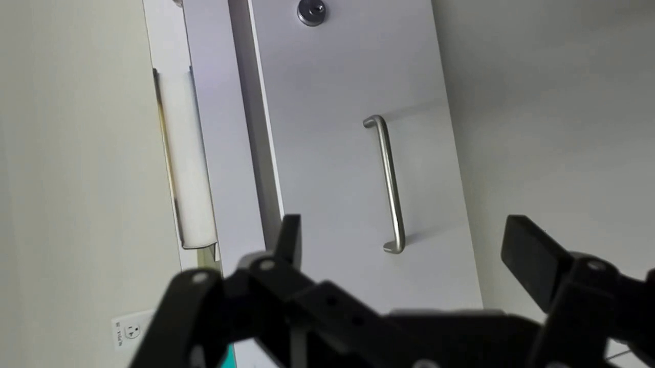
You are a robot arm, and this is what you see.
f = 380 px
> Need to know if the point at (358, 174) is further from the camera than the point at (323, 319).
Yes
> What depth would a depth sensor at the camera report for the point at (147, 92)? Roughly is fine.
823 millimetres
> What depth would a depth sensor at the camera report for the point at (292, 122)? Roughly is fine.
285 millimetres
